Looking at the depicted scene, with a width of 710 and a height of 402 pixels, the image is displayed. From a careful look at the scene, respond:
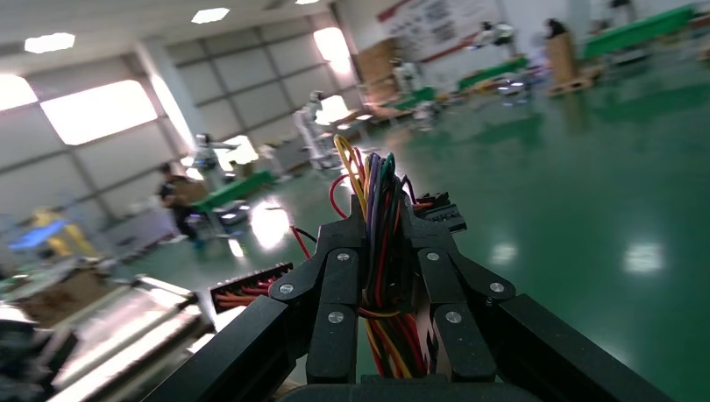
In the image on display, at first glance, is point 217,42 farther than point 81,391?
Yes

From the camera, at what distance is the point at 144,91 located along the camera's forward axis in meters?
7.02

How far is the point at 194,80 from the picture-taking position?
747.8 cm

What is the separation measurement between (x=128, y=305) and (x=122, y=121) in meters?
6.37

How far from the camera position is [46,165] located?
5.78 m

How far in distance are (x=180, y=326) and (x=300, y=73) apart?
8368 mm

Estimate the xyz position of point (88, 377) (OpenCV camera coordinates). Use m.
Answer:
(-0.766, 0.509, 1.084)

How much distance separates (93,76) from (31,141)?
4.959 feet

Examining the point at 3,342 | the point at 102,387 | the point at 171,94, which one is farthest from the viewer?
the point at 171,94

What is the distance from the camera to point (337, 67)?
9196 mm

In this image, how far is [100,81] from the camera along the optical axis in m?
6.57

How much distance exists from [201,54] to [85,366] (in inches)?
304.30

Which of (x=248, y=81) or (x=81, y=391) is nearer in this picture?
(x=81, y=391)

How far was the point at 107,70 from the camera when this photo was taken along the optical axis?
21.871ft

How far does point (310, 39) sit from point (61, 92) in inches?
200.11

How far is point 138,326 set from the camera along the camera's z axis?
125.3 cm

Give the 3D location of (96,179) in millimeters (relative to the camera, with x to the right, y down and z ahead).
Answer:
(-4206, -357, 6188)

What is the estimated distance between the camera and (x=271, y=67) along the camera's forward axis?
842.4cm

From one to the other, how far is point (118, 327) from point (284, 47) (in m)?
8.31

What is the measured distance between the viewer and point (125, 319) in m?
1.36

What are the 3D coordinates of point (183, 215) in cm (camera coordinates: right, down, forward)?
(-260.5, 21.4, 580.1)

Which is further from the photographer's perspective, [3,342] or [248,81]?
[248,81]

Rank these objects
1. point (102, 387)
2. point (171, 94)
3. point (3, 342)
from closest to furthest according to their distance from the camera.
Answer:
point (3, 342)
point (102, 387)
point (171, 94)
